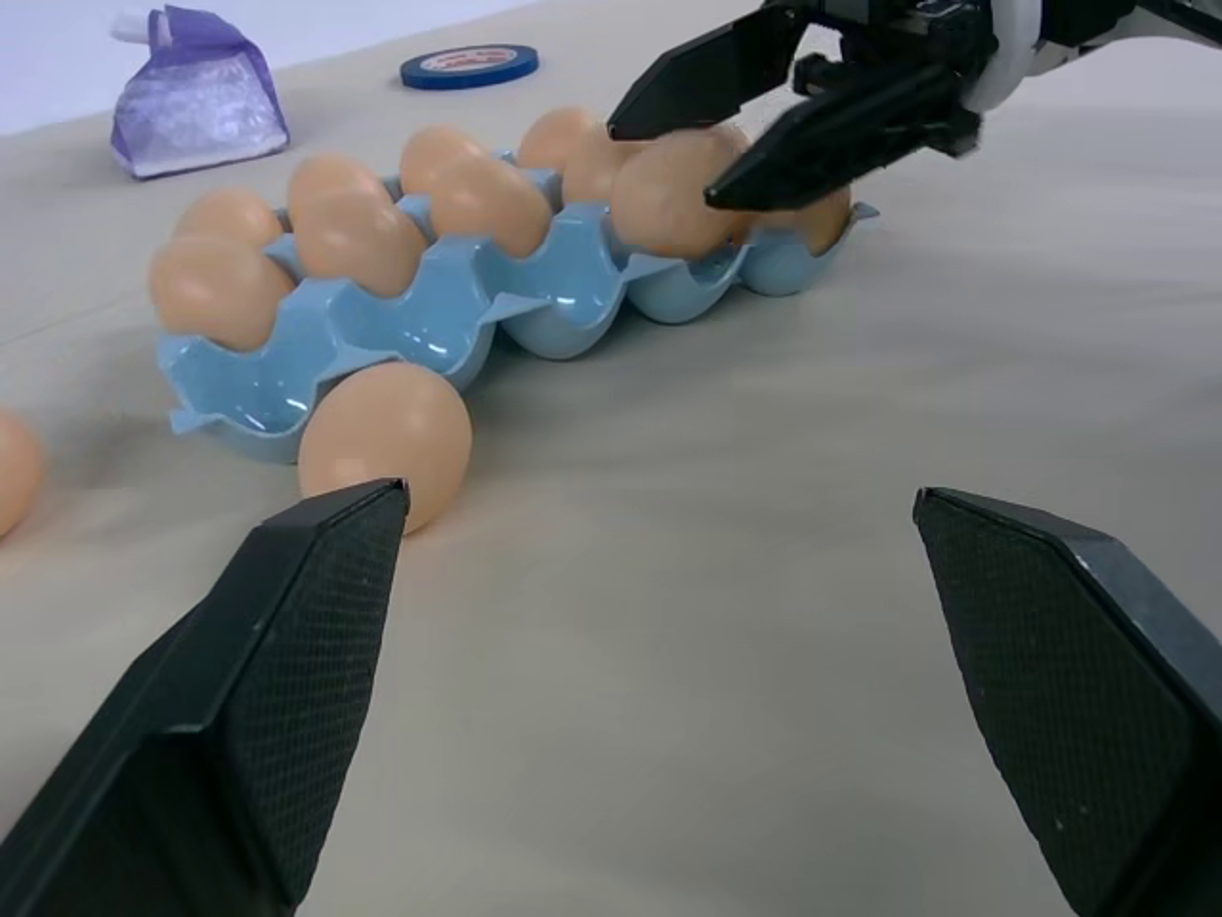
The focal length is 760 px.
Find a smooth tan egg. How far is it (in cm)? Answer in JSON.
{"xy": [392, 421], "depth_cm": 18.0}
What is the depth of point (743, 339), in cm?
26.9
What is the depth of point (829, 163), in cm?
22.3
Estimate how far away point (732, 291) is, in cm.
29.7
